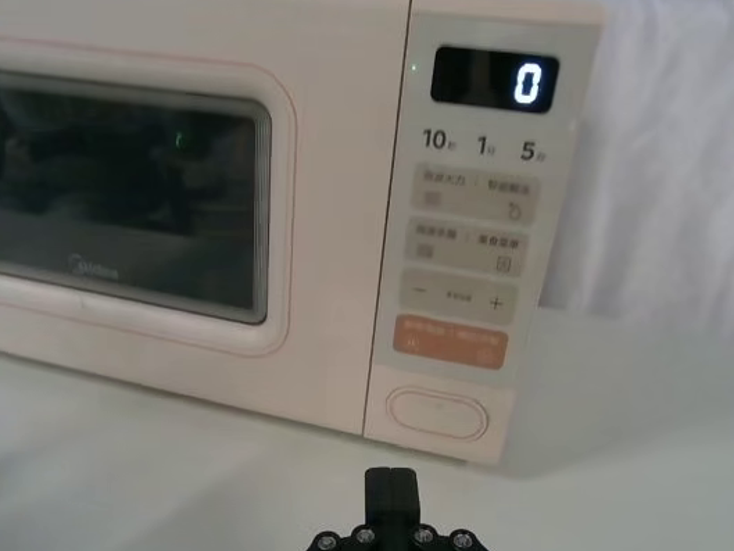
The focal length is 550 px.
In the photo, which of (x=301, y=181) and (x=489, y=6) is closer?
(x=489, y=6)

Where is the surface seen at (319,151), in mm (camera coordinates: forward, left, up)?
(271, 23, 61)

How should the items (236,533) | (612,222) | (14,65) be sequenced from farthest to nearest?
1. (612,222)
2. (14,65)
3. (236,533)

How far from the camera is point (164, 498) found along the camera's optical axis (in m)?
0.284

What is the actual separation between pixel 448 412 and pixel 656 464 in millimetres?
156

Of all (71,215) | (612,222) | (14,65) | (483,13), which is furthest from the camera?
(612,222)

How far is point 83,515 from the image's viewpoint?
268 mm

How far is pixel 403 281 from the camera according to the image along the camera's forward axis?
283 mm

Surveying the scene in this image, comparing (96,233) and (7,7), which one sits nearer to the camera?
(7,7)

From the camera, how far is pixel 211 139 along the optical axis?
286 mm

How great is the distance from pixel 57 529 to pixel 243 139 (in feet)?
0.702

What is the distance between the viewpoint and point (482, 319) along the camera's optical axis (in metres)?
0.280

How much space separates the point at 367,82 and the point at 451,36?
0.042m

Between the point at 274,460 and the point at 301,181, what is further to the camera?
the point at 274,460

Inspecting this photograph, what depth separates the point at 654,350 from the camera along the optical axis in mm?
495

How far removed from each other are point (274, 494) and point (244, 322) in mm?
99

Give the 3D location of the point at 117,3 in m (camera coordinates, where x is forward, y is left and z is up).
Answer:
(0.265, 0.121, 0.131)

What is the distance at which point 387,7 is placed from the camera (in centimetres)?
24.0

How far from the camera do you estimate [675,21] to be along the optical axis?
20.72 inches

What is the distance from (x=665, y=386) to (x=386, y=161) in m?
0.325

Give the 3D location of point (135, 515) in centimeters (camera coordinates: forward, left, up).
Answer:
(27.2, 11.8, -12.2)

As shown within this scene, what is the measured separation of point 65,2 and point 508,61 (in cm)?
21.6

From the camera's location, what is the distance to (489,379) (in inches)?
11.48
